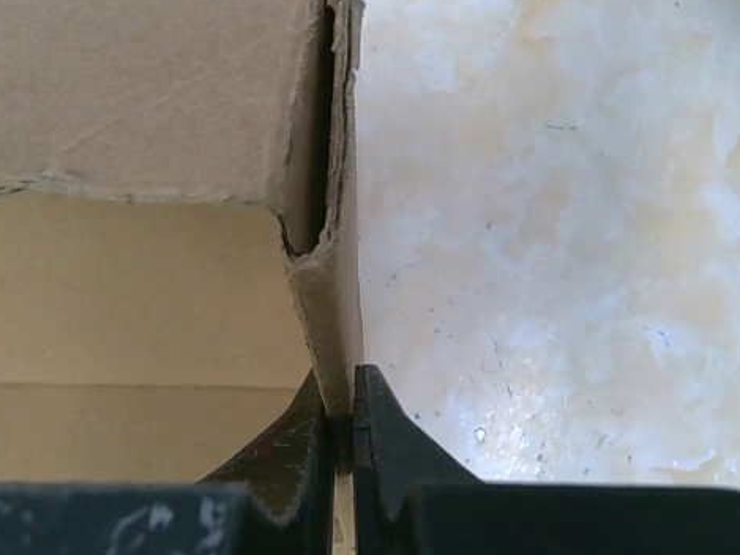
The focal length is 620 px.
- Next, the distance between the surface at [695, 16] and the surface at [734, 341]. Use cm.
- 13.2 cm
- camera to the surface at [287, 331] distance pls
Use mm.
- 200 mm
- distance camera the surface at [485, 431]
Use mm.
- 247 mm
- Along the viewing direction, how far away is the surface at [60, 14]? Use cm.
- 9.1 cm
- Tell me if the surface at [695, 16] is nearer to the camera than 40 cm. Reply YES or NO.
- YES
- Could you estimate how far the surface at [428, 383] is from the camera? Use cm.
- 24.8 cm
